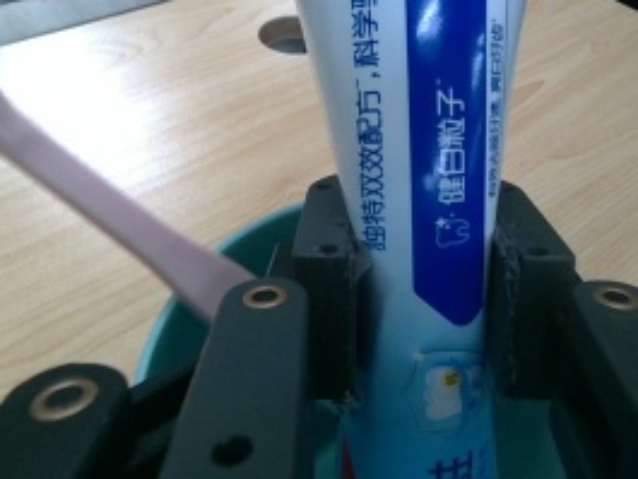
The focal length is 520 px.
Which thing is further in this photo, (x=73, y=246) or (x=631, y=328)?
(x=73, y=246)

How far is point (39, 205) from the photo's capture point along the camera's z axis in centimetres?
24.8

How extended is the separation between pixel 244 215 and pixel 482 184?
176mm

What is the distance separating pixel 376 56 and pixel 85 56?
0.992ft

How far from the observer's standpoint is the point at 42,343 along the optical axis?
0.673 ft

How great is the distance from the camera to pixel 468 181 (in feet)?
0.257

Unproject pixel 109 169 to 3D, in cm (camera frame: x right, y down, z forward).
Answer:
(-10.0, -3.4, 26.4)

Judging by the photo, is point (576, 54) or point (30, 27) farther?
point (30, 27)

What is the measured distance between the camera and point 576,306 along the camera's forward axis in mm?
70

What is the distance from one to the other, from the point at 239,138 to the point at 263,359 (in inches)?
8.98

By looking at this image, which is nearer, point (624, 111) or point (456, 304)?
point (456, 304)

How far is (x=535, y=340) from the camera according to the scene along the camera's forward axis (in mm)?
78

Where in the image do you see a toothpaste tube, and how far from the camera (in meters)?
(434,119), 0.075 meters

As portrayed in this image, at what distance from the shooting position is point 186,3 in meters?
0.369

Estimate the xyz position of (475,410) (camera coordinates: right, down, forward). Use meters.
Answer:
(0.026, 0.029, 0.086)

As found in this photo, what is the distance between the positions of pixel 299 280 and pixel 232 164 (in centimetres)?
19.4

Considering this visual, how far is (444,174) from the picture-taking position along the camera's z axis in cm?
7.8

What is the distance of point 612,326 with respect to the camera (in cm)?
6.5
